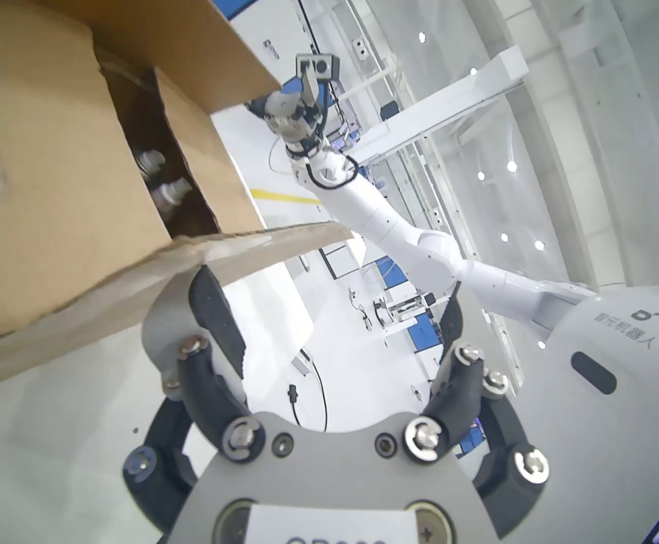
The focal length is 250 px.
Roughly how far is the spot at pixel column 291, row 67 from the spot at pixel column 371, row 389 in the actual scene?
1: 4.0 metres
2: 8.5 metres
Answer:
1
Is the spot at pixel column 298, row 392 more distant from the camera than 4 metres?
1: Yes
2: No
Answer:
2
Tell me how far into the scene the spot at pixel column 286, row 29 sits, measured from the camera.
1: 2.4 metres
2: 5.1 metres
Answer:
1
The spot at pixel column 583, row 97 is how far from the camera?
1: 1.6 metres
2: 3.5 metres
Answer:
2
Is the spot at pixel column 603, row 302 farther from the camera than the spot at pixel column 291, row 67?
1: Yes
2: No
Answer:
2
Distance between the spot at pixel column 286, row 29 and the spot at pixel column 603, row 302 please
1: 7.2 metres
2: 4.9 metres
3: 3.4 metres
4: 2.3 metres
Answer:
3
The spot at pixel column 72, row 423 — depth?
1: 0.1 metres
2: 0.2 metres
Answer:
2
